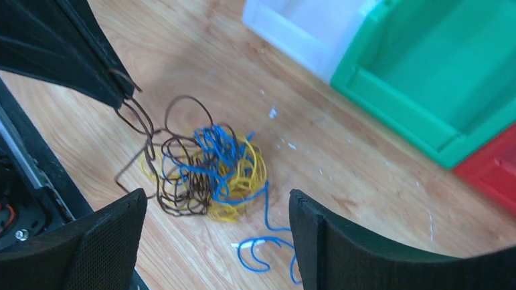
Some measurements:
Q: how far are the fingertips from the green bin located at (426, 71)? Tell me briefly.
Distance from the claw tips to the green bin located at (426, 71) is estimated at 0.249m.
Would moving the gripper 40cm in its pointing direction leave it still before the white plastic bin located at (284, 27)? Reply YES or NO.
NO
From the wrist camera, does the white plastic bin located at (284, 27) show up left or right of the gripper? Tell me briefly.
Relative to the gripper, the white plastic bin located at (284, 27) is on the right.
